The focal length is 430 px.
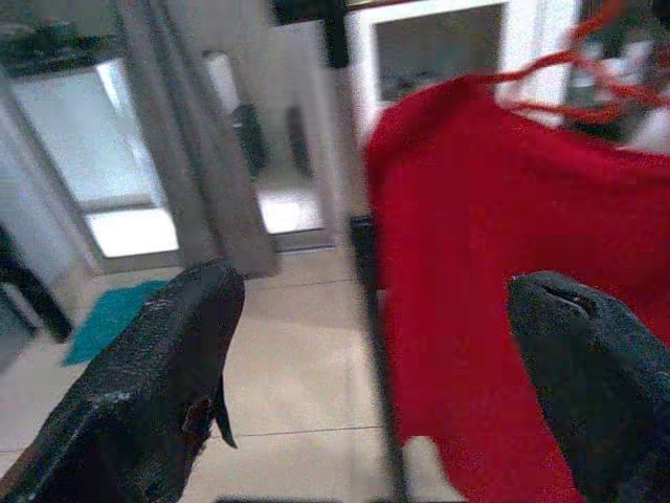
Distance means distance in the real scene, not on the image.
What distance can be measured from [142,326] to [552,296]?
0.075 metres

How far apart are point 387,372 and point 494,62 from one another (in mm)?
664

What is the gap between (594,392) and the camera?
71 millimetres

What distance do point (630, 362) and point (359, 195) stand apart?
0.308 meters

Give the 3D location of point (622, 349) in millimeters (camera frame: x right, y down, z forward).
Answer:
(45, 15, 67)

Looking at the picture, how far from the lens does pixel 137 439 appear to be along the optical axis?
0.060 metres

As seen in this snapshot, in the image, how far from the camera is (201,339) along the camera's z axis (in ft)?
0.248

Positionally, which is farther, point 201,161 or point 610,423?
point 201,161

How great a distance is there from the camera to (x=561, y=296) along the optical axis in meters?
0.082

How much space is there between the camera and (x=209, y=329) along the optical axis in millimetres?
78

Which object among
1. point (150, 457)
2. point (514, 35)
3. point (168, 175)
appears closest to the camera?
point (150, 457)

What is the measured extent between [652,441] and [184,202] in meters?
1.198

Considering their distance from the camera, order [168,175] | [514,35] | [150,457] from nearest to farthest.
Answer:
[150,457] < [514,35] < [168,175]

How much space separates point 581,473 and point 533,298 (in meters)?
0.032

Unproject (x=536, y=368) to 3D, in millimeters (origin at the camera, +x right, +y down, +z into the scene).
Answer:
(41, 24, 88)

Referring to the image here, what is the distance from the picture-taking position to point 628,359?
6.5 cm

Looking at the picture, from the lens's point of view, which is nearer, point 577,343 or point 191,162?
point 577,343

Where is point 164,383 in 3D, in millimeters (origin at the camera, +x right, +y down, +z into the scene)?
(-26, 20, 64)

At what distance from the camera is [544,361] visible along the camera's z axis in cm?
8.4

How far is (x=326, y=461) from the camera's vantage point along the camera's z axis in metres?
0.890

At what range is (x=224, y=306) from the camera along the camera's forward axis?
84mm

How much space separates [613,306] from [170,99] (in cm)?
112.0

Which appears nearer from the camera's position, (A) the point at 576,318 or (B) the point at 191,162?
(A) the point at 576,318
